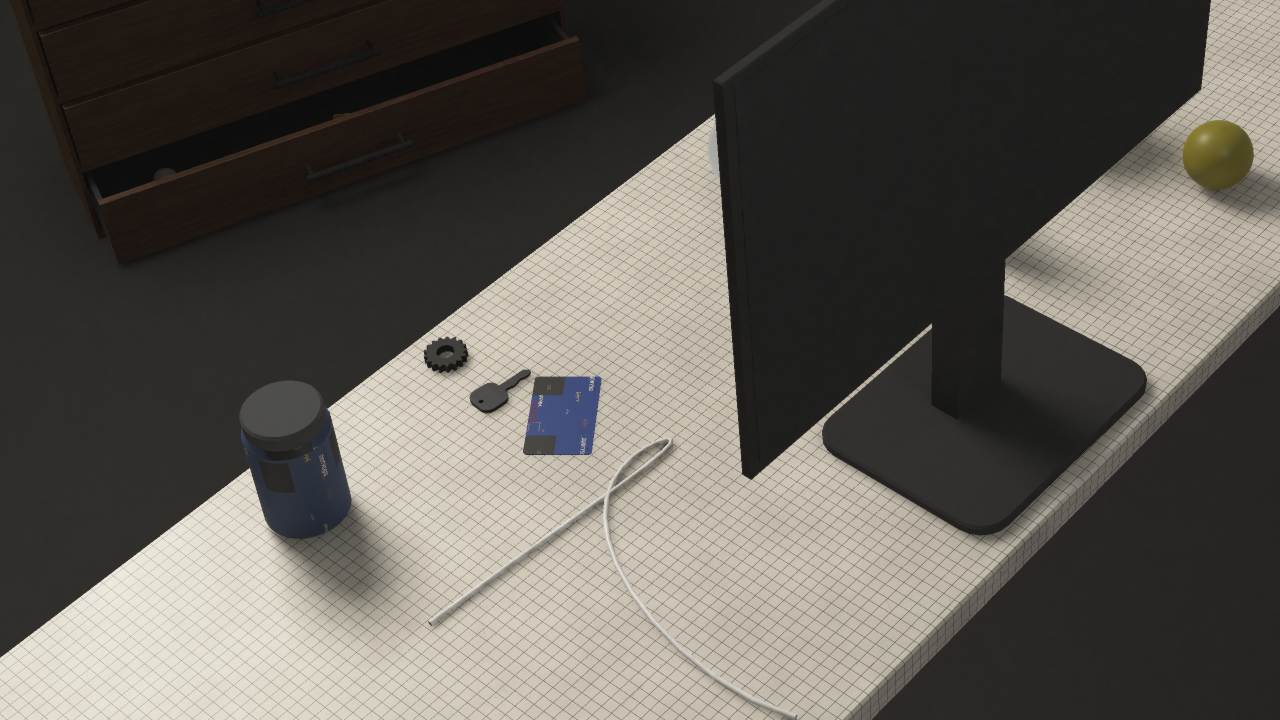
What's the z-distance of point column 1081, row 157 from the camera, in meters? 1.67
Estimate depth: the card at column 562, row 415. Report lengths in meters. 1.79
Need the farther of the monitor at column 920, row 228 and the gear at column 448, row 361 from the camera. gear
